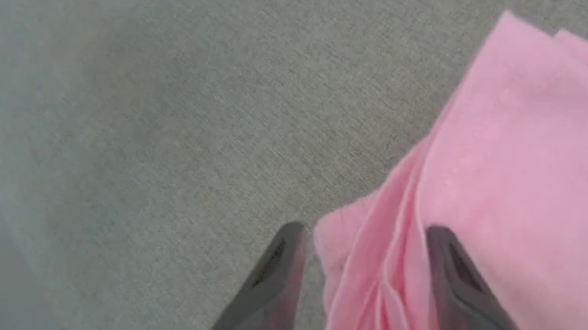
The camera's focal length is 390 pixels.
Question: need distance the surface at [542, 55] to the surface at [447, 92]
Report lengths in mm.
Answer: The straight-line distance between the surface at [542, 55] and the surface at [447, 92] is 36 millimeters.

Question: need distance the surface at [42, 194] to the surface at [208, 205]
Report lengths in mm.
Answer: The straight-line distance between the surface at [42, 194] and the surface at [208, 205] is 115 millimeters.

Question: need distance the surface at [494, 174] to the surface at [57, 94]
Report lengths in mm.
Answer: The straight-line distance between the surface at [494, 174] and the surface at [57, 94] is 249 millimeters.

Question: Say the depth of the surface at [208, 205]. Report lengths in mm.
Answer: Relative to the camera, the surface at [208, 205] sits at a depth of 184 millimeters.

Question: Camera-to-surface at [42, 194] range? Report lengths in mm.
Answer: The depth at the surface at [42, 194] is 238 millimeters.

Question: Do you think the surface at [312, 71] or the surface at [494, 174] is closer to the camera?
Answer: From the camera's viewpoint, the closer of the surface at [312, 71] and the surface at [494, 174] is the surface at [494, 174].

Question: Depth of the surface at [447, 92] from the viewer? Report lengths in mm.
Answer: The distance between the camera and the surface at [447, 92] comes out to 153 millimeters.

